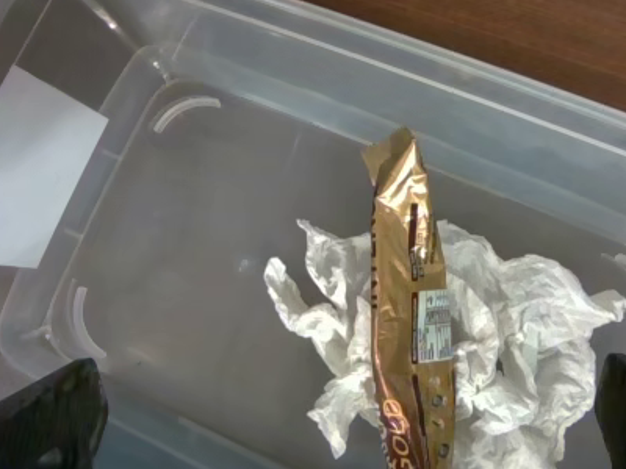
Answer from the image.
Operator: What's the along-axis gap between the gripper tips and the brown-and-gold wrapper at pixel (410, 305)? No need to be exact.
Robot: 10 cm
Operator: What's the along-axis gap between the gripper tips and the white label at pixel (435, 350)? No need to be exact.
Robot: 9 cm
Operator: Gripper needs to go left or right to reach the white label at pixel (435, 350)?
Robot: right
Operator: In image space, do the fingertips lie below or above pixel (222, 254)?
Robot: below
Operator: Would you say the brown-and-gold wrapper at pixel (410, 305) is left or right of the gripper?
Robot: right
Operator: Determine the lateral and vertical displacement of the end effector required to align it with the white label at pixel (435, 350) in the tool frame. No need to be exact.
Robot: 3 cm to the right, 8 cm down
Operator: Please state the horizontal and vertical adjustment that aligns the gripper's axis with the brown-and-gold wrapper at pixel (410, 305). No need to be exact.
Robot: 2 cm to the right, 6 cm down
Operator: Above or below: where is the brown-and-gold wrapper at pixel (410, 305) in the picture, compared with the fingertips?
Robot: above
